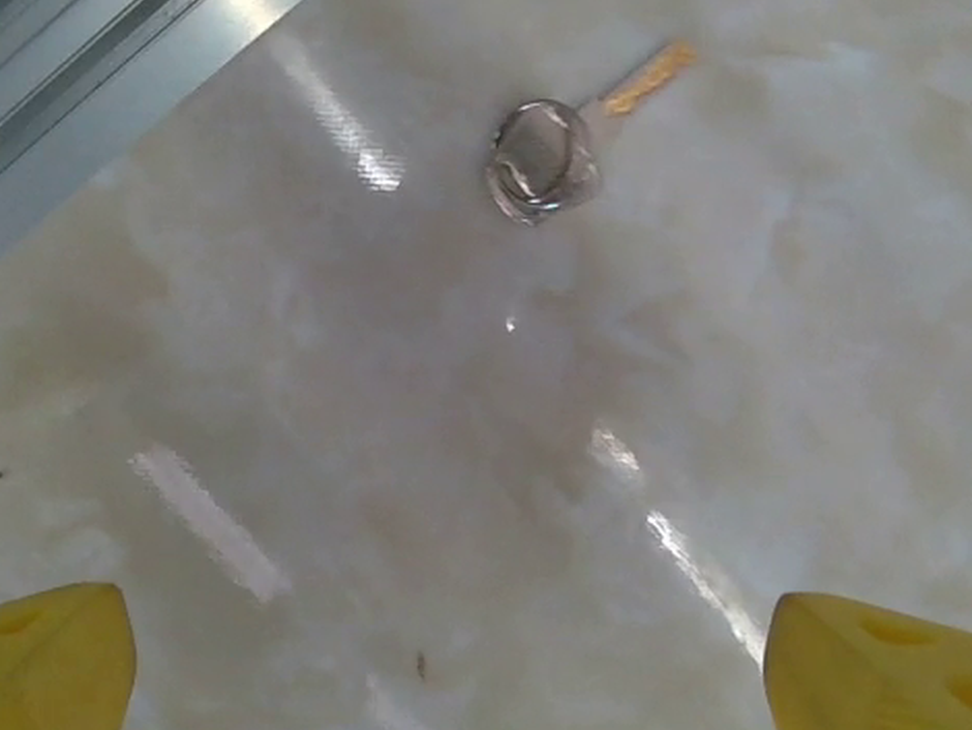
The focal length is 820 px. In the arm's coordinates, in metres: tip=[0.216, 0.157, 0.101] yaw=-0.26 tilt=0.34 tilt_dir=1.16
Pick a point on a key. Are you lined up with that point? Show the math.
Key: pixel (565, 145)
Spot straight below the gripper: (427, 436)
Gap right in the image ≈ 0.030 m
Gap up in the image ≈ 0.066 m
Image right, in the arm's axes = (cos(yaw), sin(yaw)) = (cos(-0.26), sin(-0.26)) = (0.966, -0.257)
Image up, in the arm's axes = (-sin(yaw), cos(yaw)) = (0.257, 0.966)
Move = gap right × image right + gap up × image up = 0.030 × (0.966, -0.257) + 0.066 × (0.257, 0.966) = (0.046, 0.056) m
Goal = tip + move = (0.216, 0.157) + (0.046, 0.056) = (0.262, 0.213) m
Distance to move = √(0.046² + 0.056²) = 0.072 m
Lined up (within 0.02 m)? 0.072 ≥ 0.02, so no
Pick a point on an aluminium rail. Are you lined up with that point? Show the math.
Aluminium rail: pixel (106, 17)
Spot straight below the gripper: (427, 436)
Gap right in the image ≈ -0.075 m
Gap up in the image ≈ 0.097 m
Image right, in the arm's axes = (cos(yaw), sin(yaw)) = (cos(-0.26), sin(-0.26)) = (0.966, -0.257)
Image up, in the arm's axes = (-sin(yaw), cos(yaw)) = (0.257, 0.966)
Move = gap right × image right + gap up × image up = -0.075 × (0.966, -0.257) + 0.097 × (0.257, 0.966) = (-0.048, 0.113) m
Goal = tip + move = (0.216, 0.157) + (-0.048, 0.113) = (0.168, 0.270) m
Distance to move = √((-0.048)² + 0.113²) = 0.123 m
Lined up (within 0.02 m)? 0.123 ≥ 0.02, so no
